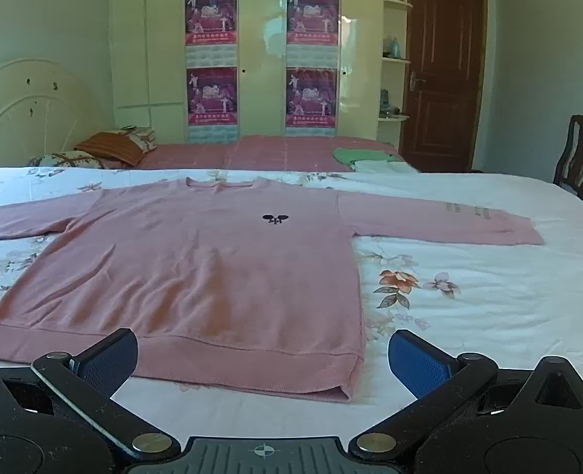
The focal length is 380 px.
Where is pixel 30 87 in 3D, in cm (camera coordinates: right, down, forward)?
(-126.9, -75.2, 147.1)

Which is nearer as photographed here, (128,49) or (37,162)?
(37,162)

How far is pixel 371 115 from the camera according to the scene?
2.697 m

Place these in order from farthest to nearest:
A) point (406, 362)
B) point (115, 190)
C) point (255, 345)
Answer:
1. point (115, 190)
2. point (255, 345)
3. point (406, 362)

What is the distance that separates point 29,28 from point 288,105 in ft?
5.867

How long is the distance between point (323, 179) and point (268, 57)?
2.019 meters

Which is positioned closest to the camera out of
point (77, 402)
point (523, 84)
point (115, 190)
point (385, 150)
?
point (77, 402)

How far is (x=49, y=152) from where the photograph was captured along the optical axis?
5.584 ft

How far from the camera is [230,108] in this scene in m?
2.612

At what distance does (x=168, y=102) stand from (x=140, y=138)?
0.343m

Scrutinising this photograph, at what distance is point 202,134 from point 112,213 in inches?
85.89

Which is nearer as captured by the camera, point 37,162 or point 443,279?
point 443,279

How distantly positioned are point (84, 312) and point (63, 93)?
197.0cm

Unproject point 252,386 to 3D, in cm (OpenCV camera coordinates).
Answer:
(-3.2, 12.8, 31.2)

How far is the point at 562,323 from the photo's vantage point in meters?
0.381

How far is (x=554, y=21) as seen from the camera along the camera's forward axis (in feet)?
6.537

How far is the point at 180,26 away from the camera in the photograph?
2.321 metres

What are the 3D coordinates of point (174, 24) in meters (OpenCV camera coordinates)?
(-0.792, -1.490, 2.306)

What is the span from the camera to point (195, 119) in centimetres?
262.3

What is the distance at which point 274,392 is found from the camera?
0.308m

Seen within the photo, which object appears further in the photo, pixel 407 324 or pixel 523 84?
pixel 523 84

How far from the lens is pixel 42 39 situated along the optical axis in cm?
154.1

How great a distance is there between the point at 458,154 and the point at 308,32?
1786 mm
